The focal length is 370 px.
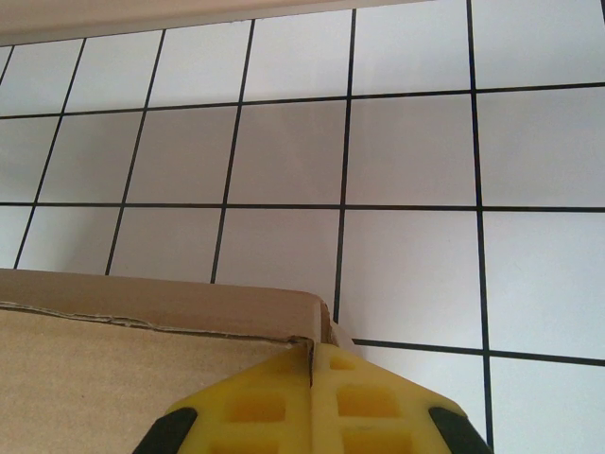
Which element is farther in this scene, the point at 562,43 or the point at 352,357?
the point at 562,43

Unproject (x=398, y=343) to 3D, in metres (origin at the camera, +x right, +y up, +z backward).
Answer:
(0.066, -0.077, -0.256)

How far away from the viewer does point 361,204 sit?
0.290m

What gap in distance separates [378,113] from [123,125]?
246 millimetres

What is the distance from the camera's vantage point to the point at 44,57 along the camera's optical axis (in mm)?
419

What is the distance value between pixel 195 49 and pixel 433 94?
0.778 ft

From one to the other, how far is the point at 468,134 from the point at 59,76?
424 mm

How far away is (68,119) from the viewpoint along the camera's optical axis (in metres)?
0.383

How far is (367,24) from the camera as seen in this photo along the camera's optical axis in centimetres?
33.9

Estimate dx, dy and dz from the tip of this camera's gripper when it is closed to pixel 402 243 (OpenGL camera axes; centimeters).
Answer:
(7.2, 2.5, -18.2)

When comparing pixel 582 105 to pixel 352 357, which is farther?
pixel 582 105

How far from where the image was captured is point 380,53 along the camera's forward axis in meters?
0.327

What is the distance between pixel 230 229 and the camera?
12.11 inches

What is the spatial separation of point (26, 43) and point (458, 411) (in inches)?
22.34

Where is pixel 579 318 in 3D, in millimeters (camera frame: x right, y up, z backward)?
(178, -56, -237)

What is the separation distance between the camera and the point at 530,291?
0.812ft

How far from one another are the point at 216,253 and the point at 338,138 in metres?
0.138

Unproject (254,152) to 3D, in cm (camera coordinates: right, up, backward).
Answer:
(-4.1, 6.8, -32.4)

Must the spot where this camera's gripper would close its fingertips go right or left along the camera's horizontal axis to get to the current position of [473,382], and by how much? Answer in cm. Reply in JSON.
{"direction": "right", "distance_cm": 10.8}

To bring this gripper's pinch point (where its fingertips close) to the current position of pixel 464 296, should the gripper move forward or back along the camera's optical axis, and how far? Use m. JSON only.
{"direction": "forward", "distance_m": 0.162}

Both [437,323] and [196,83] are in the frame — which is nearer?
[437,323]

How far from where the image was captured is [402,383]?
2.79 inches

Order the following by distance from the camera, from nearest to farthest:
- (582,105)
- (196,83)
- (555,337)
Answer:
(555,337)
(582,105)
(196,83)

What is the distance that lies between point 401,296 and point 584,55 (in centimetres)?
23.7

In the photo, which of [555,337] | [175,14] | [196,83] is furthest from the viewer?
[175,14]

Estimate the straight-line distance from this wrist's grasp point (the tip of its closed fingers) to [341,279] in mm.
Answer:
185

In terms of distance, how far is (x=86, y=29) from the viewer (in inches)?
16.51
